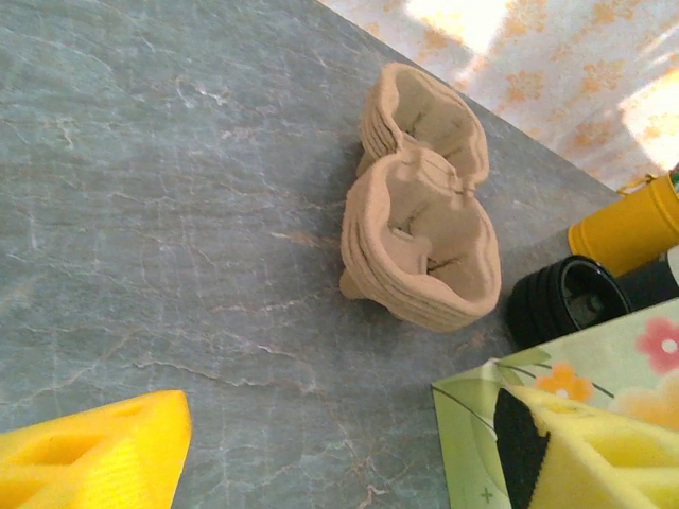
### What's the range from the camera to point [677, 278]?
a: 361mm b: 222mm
a

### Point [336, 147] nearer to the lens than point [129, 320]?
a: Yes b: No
b

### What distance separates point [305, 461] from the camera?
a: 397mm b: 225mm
b

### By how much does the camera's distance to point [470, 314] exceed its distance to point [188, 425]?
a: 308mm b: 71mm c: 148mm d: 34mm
c

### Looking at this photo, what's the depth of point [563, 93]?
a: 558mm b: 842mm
a

